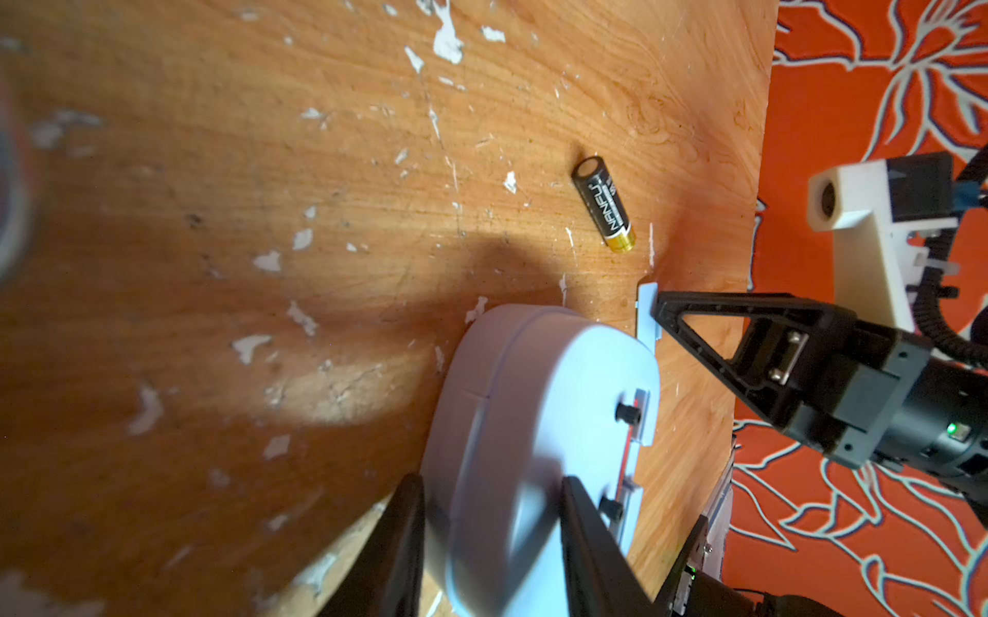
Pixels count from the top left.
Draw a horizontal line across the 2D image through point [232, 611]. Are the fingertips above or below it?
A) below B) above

B

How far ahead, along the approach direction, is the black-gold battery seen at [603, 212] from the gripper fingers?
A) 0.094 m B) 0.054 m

A

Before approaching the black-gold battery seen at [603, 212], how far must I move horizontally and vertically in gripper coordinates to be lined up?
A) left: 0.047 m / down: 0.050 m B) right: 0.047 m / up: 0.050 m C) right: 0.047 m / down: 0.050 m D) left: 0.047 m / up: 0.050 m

B

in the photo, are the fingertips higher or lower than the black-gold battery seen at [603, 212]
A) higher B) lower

B

